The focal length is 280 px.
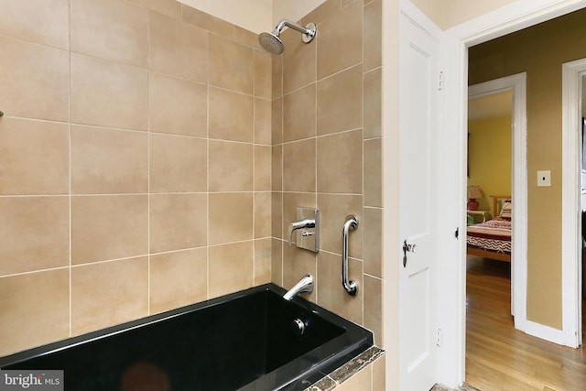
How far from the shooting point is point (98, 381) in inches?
46.3

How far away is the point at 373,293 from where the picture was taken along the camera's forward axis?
1243mm

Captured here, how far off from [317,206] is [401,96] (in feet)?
2.20

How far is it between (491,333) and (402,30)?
2.39m

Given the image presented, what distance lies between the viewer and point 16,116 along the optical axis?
1.07 metres

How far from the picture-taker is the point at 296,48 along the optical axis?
1.63m

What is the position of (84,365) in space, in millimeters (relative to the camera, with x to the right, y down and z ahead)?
(-864, 707, 1165)

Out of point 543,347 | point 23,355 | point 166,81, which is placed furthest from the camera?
point 543,347

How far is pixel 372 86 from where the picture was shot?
4.02 ft

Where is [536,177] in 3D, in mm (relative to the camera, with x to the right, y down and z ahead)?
(1961, -148, 2266)

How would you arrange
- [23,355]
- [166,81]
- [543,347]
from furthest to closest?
[543,347]
[166,81]
[23,355]

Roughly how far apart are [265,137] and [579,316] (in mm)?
2640

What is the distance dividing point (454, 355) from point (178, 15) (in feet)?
7.86

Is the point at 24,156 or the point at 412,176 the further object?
the point at 412,176

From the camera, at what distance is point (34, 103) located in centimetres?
111

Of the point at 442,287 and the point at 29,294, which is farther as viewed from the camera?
the point at 442,287

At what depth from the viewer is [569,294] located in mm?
2092

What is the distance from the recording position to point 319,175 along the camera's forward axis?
1.49m

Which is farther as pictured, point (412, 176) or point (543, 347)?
point (543, 347)

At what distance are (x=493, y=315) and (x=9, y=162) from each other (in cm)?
352

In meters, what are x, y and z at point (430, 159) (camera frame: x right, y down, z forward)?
(0.76, -0.20, 1.56)

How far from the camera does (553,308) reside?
2174 millimetres

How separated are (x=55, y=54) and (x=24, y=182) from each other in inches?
20.9
